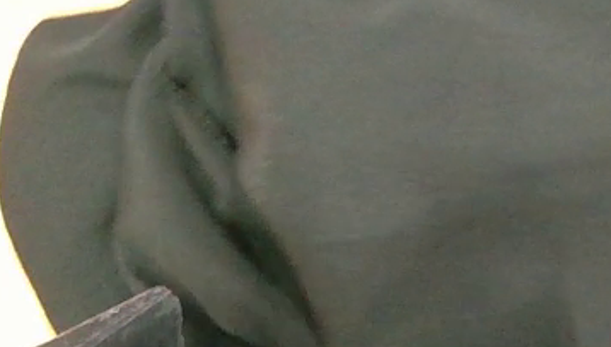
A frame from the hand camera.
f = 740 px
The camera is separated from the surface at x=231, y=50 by 16.8cm.
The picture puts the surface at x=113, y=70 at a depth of 21.4cm.
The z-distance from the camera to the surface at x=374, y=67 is 16.2cm.
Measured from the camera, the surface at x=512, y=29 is 16.6cm away.
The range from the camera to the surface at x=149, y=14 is 21.3cm.
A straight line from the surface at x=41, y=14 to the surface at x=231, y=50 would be 11.8cm long.
